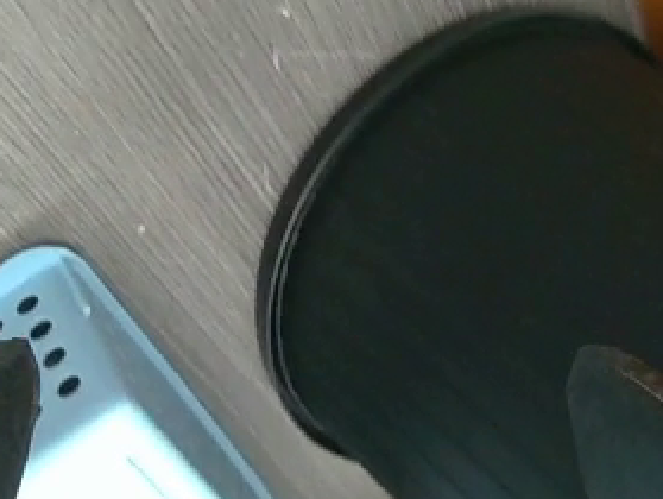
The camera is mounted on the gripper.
Operator: Tell me the distance from the viewpoint to pixel (488, 333).
[a] 150 millimeters
[b] 304 millimeters
Robot: b
Operator: please estimate depth for pixel (600, 72)
[a] 357 millimeters
[b] 591 millimeters
Robot: a
Operator: For this photo, is pixel (272, 160) or pixel (122, 388) closer to the camera?
[a] pixel (122, 388)
[b] pixel (272, 160)
Robot: a
Operator: Find the distance between pixel (115, 326) and the camera.
[a] 343 millimeters
[b] 521 millimeters
[c] 226 millimeters
[d] 149 millimeters
Robot: a
Operator: is pixel (571, 55) behind pixel (13, 74) depth-wise
[a] Yes
[b] No
Robot: a
Operator: Distance between pixel (488, 333) and pixel (272, 160) please
[a] 80 millimeters
[b] 115 millimeters
Robot: b
